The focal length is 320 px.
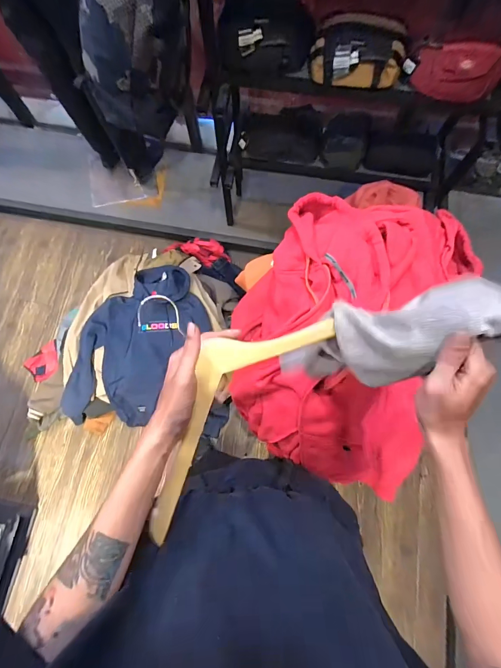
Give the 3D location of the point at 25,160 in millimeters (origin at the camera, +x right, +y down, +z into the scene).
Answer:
(-1241, -953, 1769)

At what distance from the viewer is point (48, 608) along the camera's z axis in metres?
0.30

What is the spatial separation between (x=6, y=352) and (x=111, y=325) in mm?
606

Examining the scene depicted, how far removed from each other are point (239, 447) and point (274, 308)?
2.752 ft

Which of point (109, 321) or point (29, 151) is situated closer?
point (109, 321)

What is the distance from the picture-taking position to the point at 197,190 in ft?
5.20

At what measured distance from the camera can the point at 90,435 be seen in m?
1.43

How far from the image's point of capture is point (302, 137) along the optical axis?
1.22 m

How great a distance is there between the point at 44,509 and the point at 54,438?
28.0 cm

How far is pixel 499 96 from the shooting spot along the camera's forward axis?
923 mm

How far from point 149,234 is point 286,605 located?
177.2 centimetres

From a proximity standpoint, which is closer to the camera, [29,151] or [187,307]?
[187,307]

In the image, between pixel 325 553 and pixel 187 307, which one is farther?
pixel 187 307

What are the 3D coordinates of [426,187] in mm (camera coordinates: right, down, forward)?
(659, -550, 1197)

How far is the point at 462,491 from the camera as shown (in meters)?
0.34

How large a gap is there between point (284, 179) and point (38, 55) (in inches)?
42.99

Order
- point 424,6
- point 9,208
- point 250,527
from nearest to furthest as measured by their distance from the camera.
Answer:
point 250,527 < point 424,6 < point 9,208

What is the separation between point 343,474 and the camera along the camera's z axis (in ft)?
2.62

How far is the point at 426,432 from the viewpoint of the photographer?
0.35 metres

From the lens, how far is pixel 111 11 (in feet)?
1.93

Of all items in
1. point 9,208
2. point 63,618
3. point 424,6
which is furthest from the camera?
point 9,208

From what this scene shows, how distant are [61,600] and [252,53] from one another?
1.19m

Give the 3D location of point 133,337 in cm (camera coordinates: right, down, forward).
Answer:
(-49.5, 1.4, 135.2)
